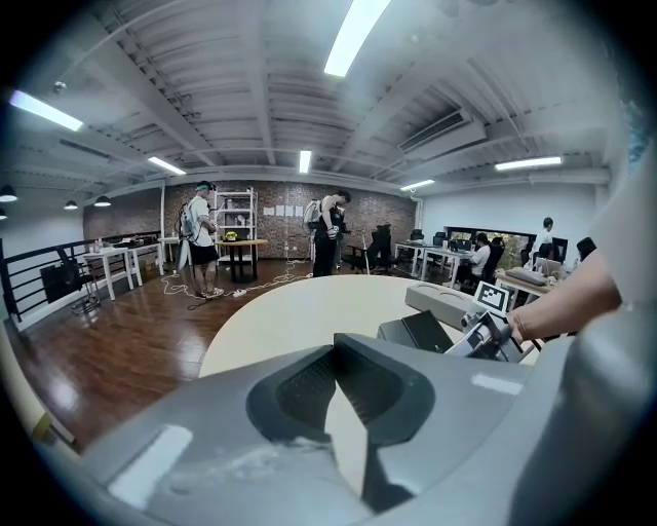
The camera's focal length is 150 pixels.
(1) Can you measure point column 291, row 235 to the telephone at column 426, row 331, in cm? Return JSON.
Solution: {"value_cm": 434.6}
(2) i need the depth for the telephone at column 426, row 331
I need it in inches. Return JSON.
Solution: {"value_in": 9.6}
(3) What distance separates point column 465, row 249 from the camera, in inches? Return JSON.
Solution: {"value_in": 100.8}
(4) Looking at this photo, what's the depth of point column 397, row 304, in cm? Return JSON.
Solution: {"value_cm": 53.7}
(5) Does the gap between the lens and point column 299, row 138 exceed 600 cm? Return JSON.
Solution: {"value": false}
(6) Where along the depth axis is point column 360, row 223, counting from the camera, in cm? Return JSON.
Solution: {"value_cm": 467.0}
